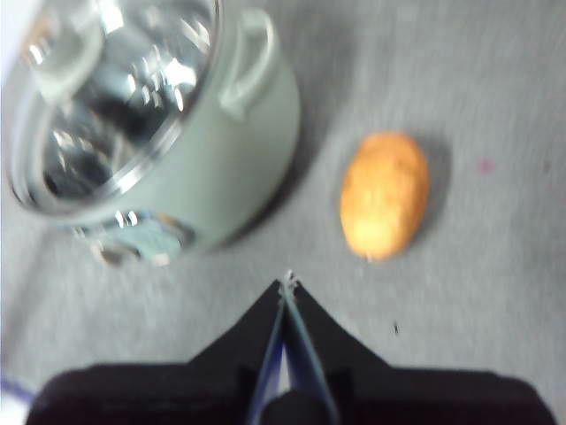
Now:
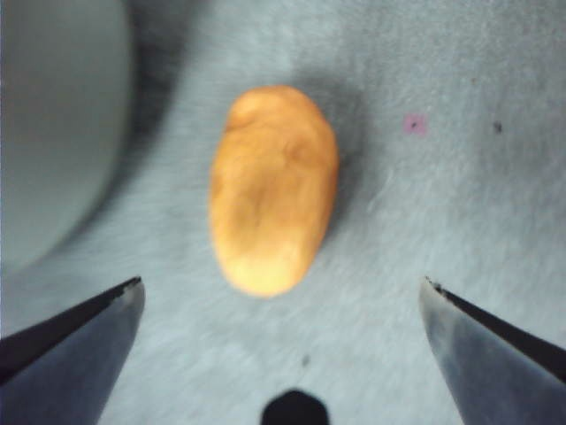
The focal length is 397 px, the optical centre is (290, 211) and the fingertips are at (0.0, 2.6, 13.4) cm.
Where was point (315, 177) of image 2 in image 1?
[411, 181]
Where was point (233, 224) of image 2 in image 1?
[356, 203]
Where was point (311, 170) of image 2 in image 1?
[409, 176]
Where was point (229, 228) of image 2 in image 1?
[354, 206]
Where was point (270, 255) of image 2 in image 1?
[379, 219]
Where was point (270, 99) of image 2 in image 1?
[384, 140]
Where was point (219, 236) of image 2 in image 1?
[346, 213]
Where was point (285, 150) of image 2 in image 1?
[393, 163]
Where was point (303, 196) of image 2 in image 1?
[402, 190]
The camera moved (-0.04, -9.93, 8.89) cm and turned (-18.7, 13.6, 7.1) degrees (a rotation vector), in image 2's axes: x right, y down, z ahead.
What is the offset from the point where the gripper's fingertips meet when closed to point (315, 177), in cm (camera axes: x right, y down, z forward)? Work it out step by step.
In image 1: (411, 181)
Lens distortion: small
With the camera's turn undone = (411, 181) rotated by (18.7, -13.6, -7.1) degrees = (306, 36)
Disparity in y = 36 - 177 = -141 px
Pixels from centre = 36 - 211 = -175 px
Depth = (focal length × move down - pixels from centre × move ahead) / disparity = (397 × (-9.93) - (-175) × 8.89) / (-141) = (-3942.21 - (-1555.75)) / (-141) = -2386.46 / (-141) = 16.9 cm
Right of the camera = (x - centre x) × depth / focal length = (315 - 290) × 16.9 / 397 = 1.1 cm
Down from the camera = (y - centre y) × depth / focal length = (177 - 211) × 16.9 / 397 = -1.4 cm
From the fingertips = (right, down, depth) - fingertips = (1.1, -1.4, 16.9) - (0.0, 2.6, 13.4) = (1.1, -4.0, 3.5) cm
Between the fingers? no
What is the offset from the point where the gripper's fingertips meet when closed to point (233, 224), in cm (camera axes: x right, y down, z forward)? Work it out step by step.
In image 1: (356, 203)
Lens distortion: small
With the camera's turn undone = (356, 203) rotated by (18.7, -13.6, -7.1) degrees = (252, 65)
Disparity in y = 65 - 224 = -159 px
Pixels from centre = 65 - 211 = -146 px
Depth = (focal length × move down - pixels from centre × move ahead) / disparity = (397 × (-9.93) - (-146) × 8.89) / (-159) = (-3942.21 - (-1297.94)) / (-159) = -2644.27 / (-159) = 16.6 cm
Right of the camera = (x - centre x) × depth / focal length = (233 - 290) × 16.6 / 397 = -2.4 cm
Down from the camera = (y - centre y) × depth / focal length = (224 - 211) × 16.6 / 397 = 0.5 cm
From the fingertips = (right, down, depth) - fingertips = (-2.4, 0.5, 16.6) - (0.0, 2.6, 13.4) = (-2.4, -2.1, 3.2) cm
Between the fingers? no
